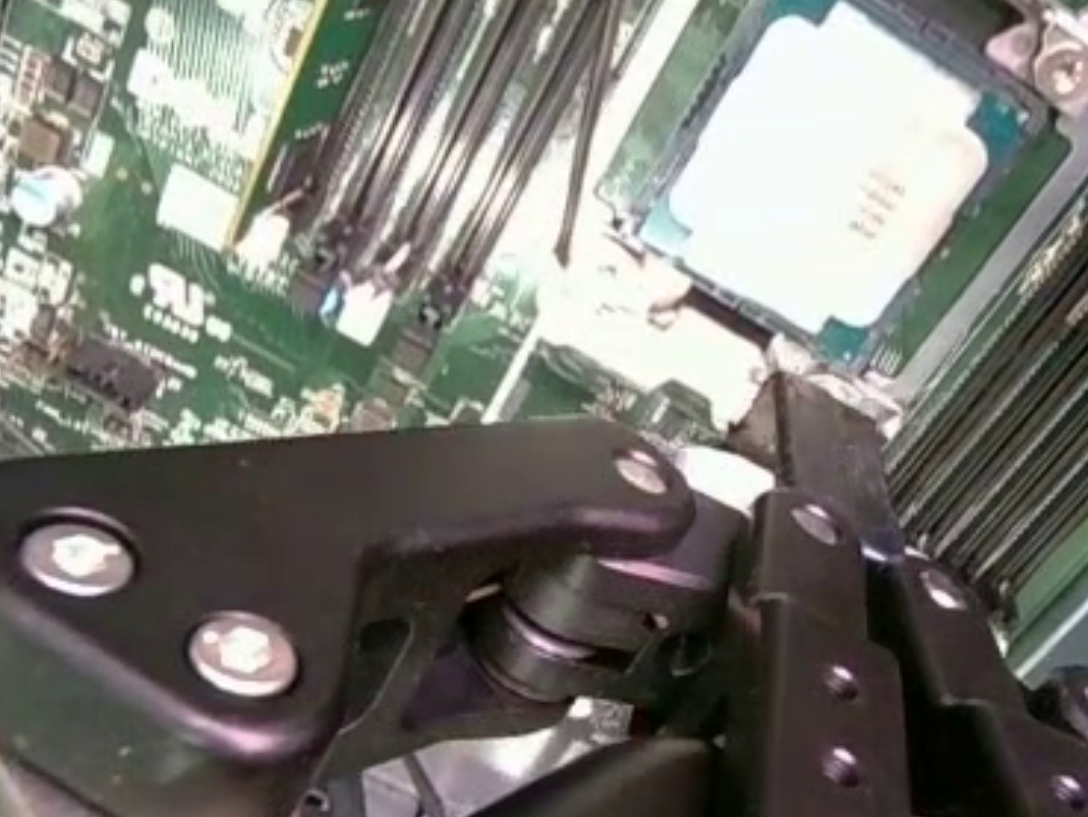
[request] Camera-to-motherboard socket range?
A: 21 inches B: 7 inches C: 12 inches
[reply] B
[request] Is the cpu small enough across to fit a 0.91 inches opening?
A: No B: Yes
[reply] A
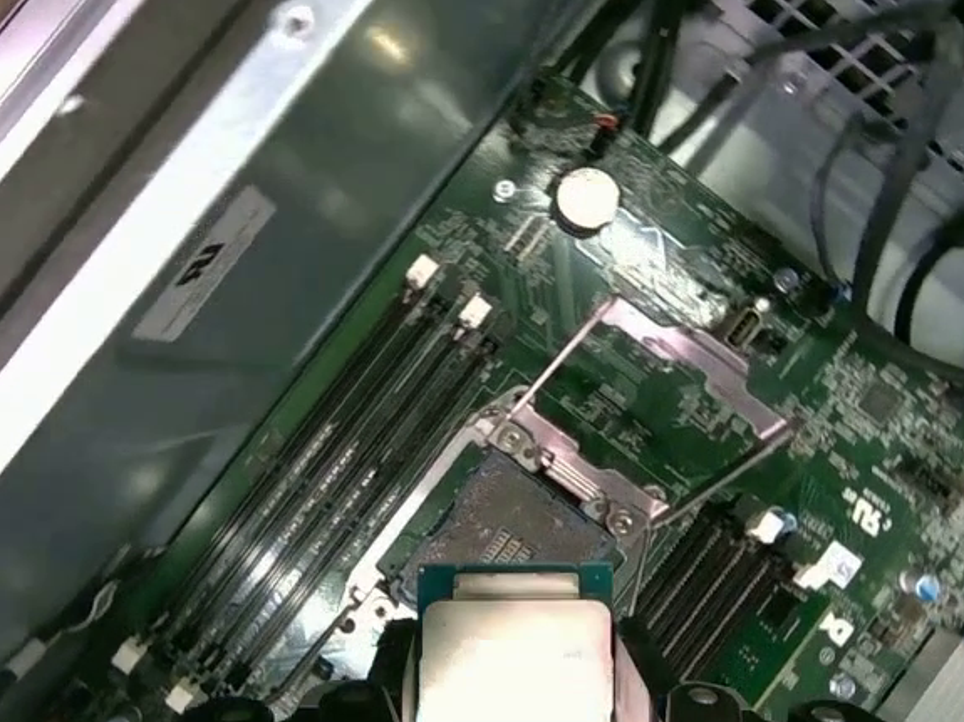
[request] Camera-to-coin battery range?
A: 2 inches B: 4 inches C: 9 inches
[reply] C
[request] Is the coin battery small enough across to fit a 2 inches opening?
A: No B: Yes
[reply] B
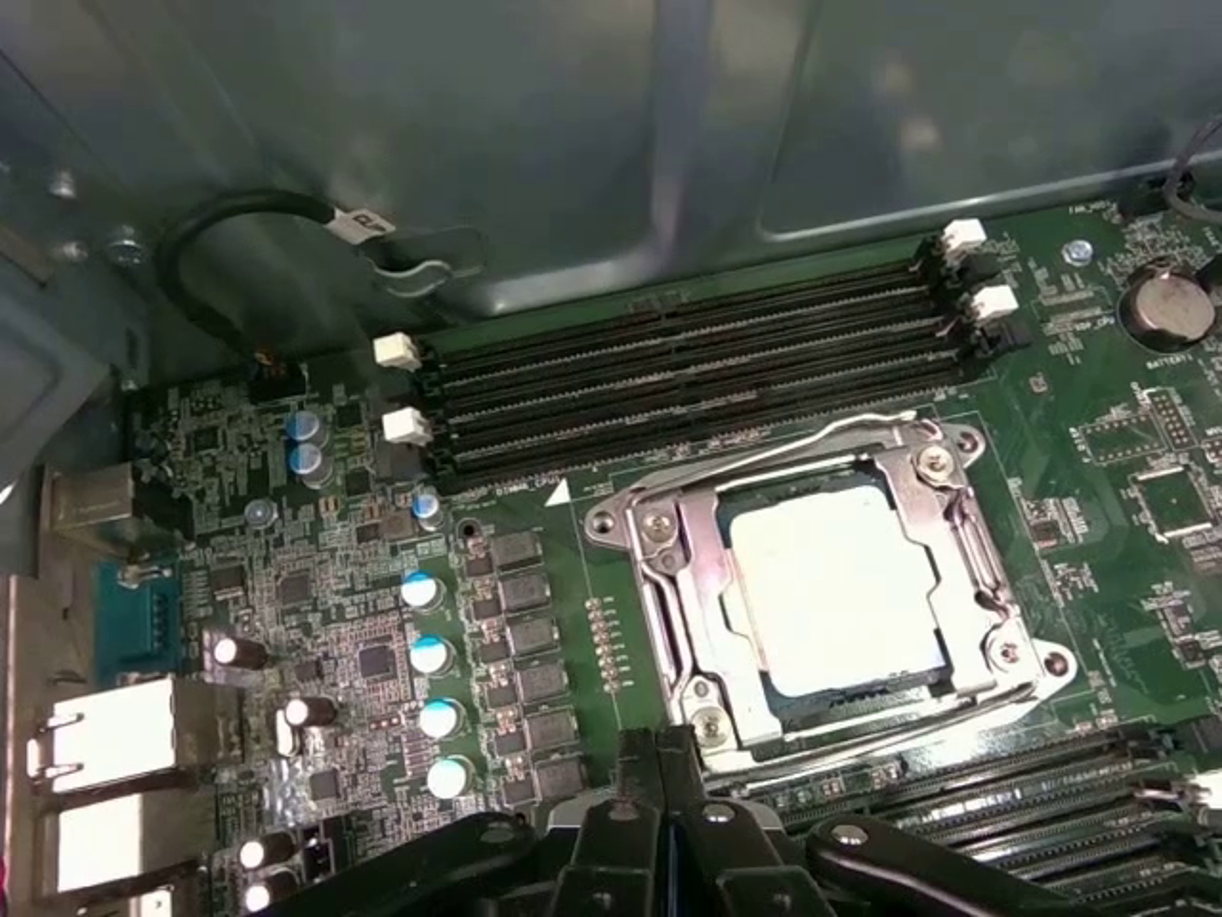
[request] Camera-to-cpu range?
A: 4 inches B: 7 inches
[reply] B
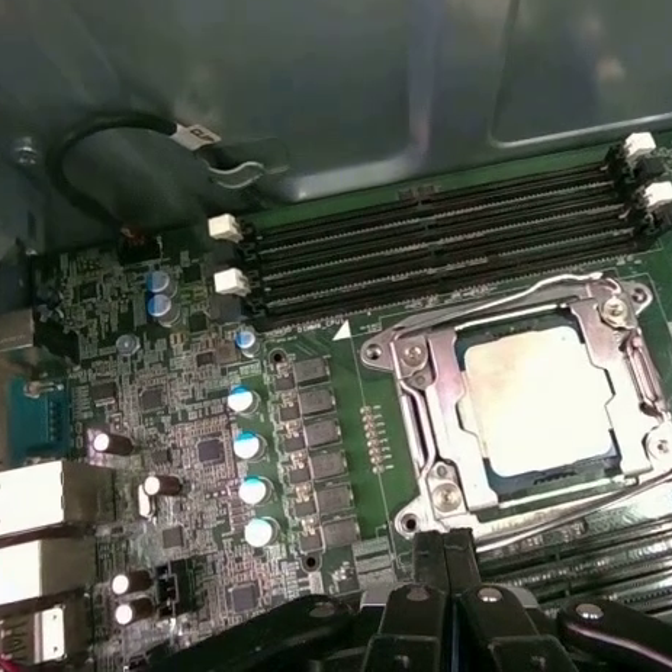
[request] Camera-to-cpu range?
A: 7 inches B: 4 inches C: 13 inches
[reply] A
